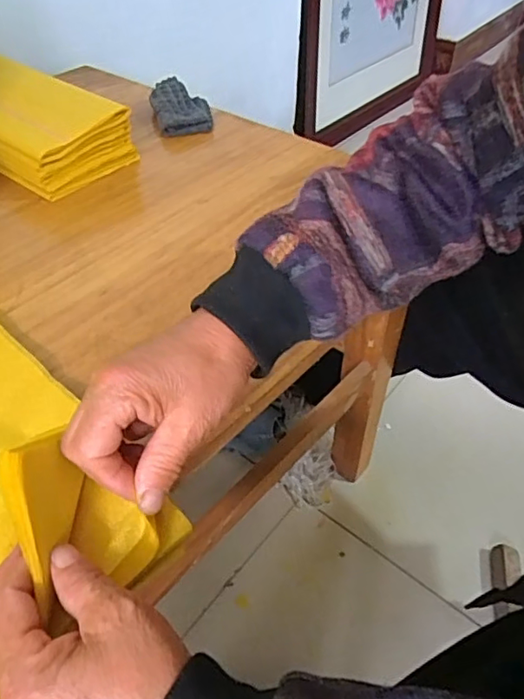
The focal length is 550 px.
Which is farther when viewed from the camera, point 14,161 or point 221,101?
point 221,101

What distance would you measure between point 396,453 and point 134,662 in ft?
2.307

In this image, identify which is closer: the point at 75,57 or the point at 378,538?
the point at 378,538

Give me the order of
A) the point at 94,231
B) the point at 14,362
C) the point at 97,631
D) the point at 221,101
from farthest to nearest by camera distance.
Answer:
1. the point at 221,101
2. the point at 94,231
3. the point at 14,362
4. the point at 97,631

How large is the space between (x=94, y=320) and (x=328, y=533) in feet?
1.715

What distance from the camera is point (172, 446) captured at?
28.7cm

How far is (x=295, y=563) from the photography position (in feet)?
2.565

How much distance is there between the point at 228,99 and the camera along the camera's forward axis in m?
1.318

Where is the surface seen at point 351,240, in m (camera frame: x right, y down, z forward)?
(0.051, -0.063, 0.321)

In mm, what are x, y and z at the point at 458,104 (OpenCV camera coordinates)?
(112, -141, 319)

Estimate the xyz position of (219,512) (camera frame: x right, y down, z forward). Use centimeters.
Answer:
(-4.3, 15.9, 54.9)

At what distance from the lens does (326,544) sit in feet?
2.628

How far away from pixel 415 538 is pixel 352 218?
61.2cm

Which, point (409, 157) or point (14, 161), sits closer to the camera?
point (409, 157)

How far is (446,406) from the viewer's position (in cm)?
89.4

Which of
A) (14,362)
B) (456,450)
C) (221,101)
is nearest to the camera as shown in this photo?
(14,362)

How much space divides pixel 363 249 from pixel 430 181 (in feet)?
0.185

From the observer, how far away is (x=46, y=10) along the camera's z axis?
83.7 cm

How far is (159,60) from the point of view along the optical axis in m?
1.130

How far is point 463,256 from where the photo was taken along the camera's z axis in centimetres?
35.5

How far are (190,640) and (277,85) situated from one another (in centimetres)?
124.1

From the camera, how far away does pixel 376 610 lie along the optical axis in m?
0.736

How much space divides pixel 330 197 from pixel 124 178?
34.6 centimetres
